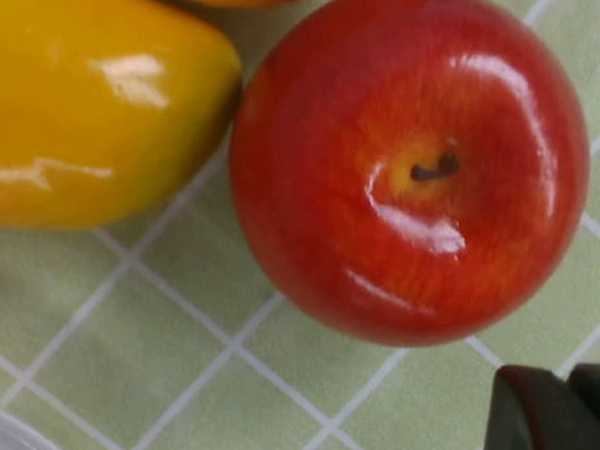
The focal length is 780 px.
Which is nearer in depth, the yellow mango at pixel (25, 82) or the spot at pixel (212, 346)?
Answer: the yellow mango at pixel (25, 82)
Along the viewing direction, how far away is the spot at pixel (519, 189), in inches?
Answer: 6.5 in
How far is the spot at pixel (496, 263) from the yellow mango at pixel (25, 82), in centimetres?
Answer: 10.5 cm
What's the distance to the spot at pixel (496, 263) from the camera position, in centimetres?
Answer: 16.7 cm
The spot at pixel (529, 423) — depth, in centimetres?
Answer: 8.3 cm
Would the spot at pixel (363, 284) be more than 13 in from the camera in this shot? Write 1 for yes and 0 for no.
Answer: 0
